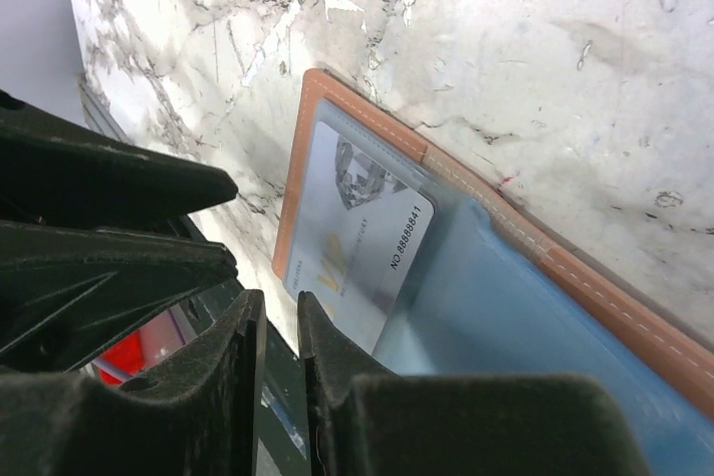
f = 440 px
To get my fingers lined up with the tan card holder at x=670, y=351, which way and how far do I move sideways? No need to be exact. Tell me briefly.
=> That's 8 cm to the right.
